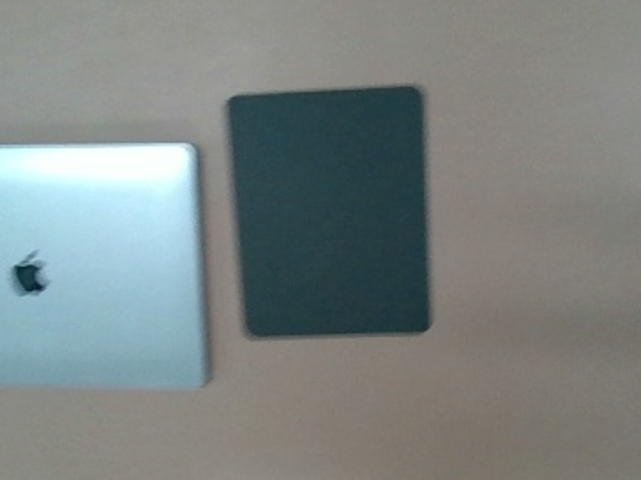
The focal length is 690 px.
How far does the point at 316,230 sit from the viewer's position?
583mm

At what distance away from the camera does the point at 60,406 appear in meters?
0.633

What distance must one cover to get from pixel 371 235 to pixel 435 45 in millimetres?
162

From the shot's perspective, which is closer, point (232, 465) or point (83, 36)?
point (83, 36)

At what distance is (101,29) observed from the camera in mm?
576

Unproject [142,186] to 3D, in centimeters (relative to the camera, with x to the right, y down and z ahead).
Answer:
(-14.9, -4.5, 58.8)

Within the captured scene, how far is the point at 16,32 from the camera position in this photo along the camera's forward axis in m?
0.584

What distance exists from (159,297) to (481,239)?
28.1cm

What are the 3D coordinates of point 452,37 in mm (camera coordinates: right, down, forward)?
(106, -161, 549)

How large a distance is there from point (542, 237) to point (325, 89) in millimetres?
218

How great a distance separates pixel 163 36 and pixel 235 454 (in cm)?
36.9

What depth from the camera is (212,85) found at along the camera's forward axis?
57.4 cm

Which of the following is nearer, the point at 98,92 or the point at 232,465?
the point at 98,92

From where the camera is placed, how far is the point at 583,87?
0.545m

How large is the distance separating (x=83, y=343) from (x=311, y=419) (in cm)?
21.4

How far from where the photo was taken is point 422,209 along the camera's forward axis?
0.571m

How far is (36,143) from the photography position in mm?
597

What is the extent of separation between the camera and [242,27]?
564 mm

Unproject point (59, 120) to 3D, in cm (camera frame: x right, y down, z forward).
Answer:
(-21.9, -9.9, 59.2)

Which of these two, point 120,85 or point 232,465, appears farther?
point 232,465

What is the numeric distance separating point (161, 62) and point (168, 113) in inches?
1.62
